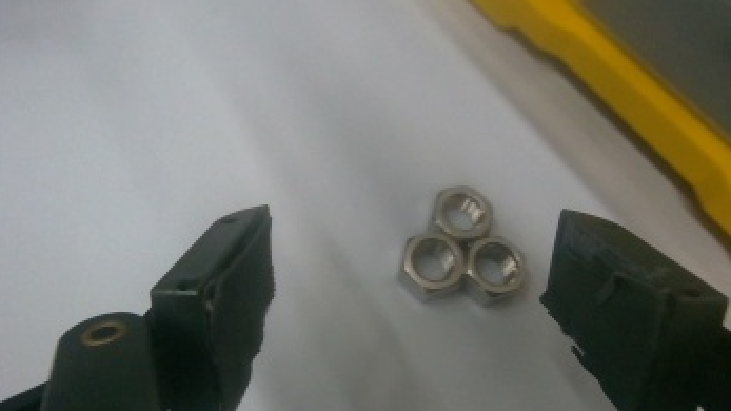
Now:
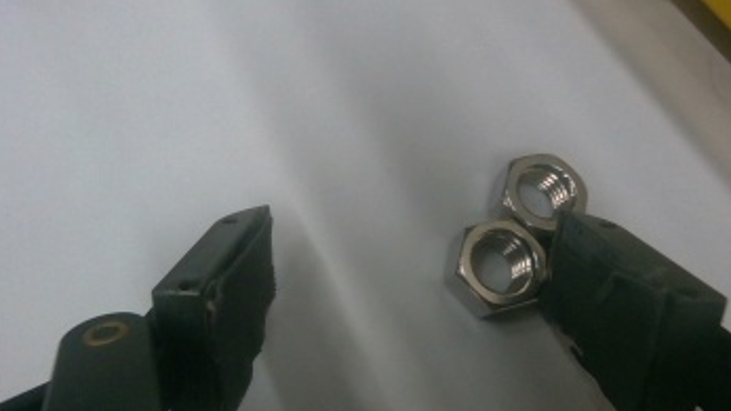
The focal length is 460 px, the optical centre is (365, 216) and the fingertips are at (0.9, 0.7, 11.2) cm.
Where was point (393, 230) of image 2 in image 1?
[358, 244]
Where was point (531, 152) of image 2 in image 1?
[455, 185]
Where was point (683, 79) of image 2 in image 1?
[568, 129]
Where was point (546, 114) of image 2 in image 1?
[466, 158]
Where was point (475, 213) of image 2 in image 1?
[417, 230]
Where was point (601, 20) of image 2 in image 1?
[507, 89]
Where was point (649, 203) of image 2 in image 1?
[543, 218]
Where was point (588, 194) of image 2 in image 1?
[495, 215]
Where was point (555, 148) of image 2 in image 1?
[472, 181]
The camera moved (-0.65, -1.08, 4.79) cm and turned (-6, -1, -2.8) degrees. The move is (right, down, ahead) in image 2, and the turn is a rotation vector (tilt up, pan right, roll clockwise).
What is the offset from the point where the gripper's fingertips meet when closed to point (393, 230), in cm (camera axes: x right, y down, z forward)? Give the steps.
Match in image 1: (358, 244)
Lens distortion: small
Corrected for the turn = (358, 244) rotated by (6, 1, 2.8) degrees = (366, 196)
Parallax in y = 196 - 230 = -34 px
Pixels from centre = 196 - 216 = -20 px
Depth = (focal length · move down - pixels from centre · move ahead) / parallax = (460 · (-1.08) - (-20) · 4.79) / (-34) = (-496.8 - (-95.8)) / (-34) = -401 / (-34) = 11.8 cm
Right of the camera = (x - centre x) · depth / focal length = (393 - 365) · 11.8 / 460 = 0.7 cm
Down from the camera = (y - centre y) · depth / focal length = (230 - 216) · 11.8 / 460 = 0.4 cm
Offset = (right, down, depth) - fingertips = (0.7, 0.4, 11.8) - (0.9, 0.7, 11.2) = (-0.2, -0.3, 0.6) cm
Between the fingers? maybe
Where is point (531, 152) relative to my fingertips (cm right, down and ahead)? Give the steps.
Match in image 1: (455, 185)
Lens distortion: small
Corrected for the turn = (455, 185) rotated by (6, 1, 2.8) degrees = (467, 141)
Parallax in x = 467 - 531 = -64 px
Pixels from centre = 467 - 365 = 102 px
Depth = (focal length · move right - pixels from centre · move ahead) / parallax = (460 · (-0.65) - 102 · 4.79) / (-64) = (-299 - 488.58) / (-64) = -787.58 / (-64) = 12.3 cm
Right of the camera = (x - centre x) · depth / focal length = (531 - 365) · 12.3 / 460 = 4.4 cm
Down from the camera = (y - centre y) · depth / focal length = (152 - 216) · 12.3 / 460 = -1.7 cm
Offset = (right, down, depth) - fingertips = (4.4, -1.7, 12.3) - (0.9, 0.7, 11.2) = (3.5, -2.4, 1.1) cm
Between the fingers? no
